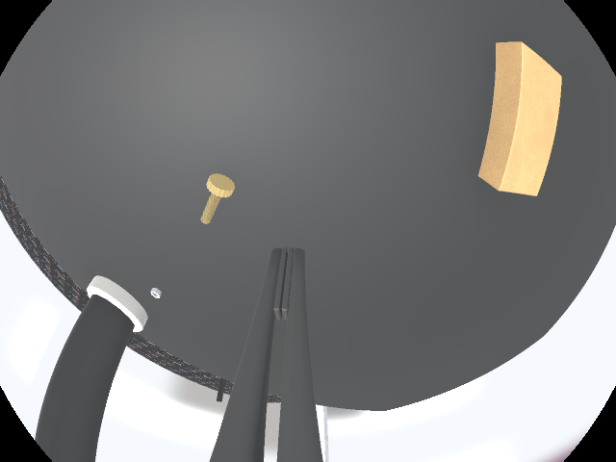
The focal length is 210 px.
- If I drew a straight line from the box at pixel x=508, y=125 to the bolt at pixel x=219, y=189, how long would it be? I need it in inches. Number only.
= 6.0
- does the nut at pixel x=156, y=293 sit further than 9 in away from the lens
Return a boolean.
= false
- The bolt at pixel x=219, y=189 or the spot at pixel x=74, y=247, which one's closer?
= bolt at pixel x=219, y=189
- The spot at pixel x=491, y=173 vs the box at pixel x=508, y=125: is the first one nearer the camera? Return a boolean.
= false
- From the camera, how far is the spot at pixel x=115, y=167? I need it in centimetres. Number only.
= 9.5
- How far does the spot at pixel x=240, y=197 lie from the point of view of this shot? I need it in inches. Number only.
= 4.4
